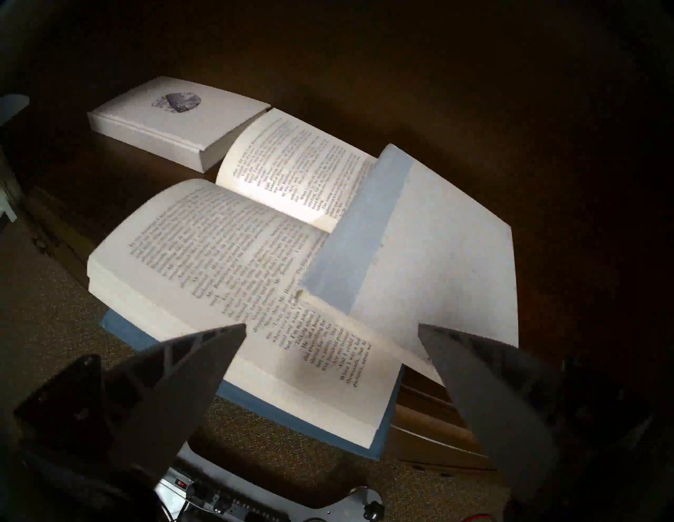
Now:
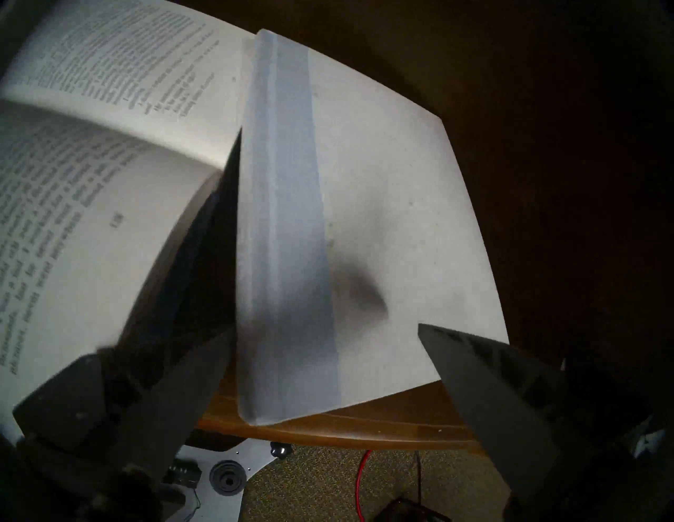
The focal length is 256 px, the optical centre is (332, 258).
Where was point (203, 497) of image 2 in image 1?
out of view
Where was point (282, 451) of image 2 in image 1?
[374, 516]
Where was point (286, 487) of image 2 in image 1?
out of view
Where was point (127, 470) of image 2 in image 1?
on the gripper
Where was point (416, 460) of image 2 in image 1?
out of view
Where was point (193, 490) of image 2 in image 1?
out of view
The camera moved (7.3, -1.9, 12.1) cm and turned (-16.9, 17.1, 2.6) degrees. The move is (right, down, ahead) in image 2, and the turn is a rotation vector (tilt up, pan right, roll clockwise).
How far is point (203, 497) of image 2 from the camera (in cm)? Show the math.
Same point in image 1: out of view, so can't triangulate
Estimated depth ~ 54.1 cm
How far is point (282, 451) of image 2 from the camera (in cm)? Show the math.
Same point in image 1: (374, 516)
Lens distortion: too large to triangulate
Estimated depth ~ 59.8 cm
